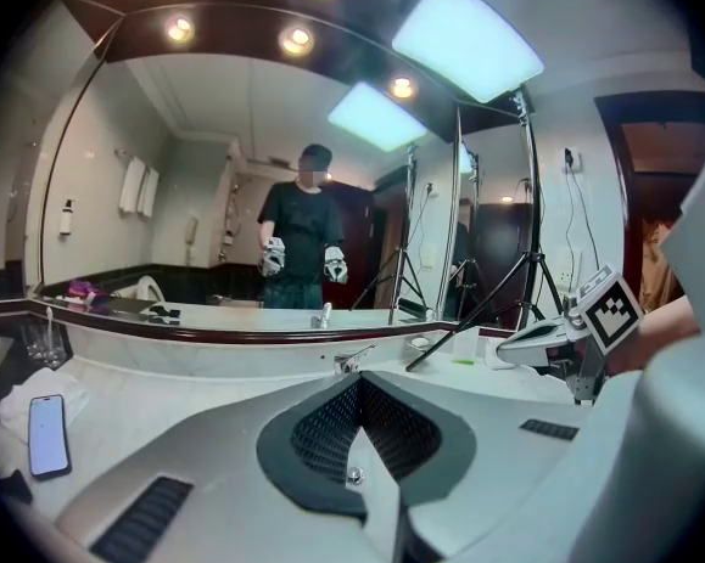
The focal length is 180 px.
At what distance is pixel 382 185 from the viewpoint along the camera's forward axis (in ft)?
6.739

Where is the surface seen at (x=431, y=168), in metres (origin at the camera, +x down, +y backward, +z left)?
(-0.771, -1.064, -0.532)

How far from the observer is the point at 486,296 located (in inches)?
32.22

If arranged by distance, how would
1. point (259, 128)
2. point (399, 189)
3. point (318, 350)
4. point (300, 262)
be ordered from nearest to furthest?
1. point (318, 350)
2. point (300, 262)
3. point (259, 128)
4. point (399, 189)

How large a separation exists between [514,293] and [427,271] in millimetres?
513

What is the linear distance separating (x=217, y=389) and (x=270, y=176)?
240.7 centimetres

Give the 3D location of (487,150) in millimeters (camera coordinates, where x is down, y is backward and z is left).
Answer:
(-752, -758, -764)

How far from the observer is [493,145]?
0.728 meters

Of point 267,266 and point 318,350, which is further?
point 267,266

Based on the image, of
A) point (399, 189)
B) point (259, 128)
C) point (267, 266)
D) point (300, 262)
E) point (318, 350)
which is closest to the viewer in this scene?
point (318, 350)

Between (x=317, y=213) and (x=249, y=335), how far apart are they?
87.3 centimetres

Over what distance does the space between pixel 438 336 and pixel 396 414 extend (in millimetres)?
708

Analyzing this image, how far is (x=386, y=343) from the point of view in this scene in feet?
1.840

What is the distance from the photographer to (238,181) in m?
1.837

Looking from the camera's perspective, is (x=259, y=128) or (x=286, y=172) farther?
(x=286, y=172)

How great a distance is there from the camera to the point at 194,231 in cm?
134.2

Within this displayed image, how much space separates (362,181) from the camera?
2068 mm

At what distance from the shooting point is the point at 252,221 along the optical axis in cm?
203.8

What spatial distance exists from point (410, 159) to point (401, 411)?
43.56 inches

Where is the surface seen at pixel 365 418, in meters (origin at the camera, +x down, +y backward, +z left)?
(0.082, -0.094, -0.007)

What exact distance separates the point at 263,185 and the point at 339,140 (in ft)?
3.555

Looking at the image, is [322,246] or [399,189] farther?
[399,189]

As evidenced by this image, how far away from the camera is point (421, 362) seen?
0.601 meters
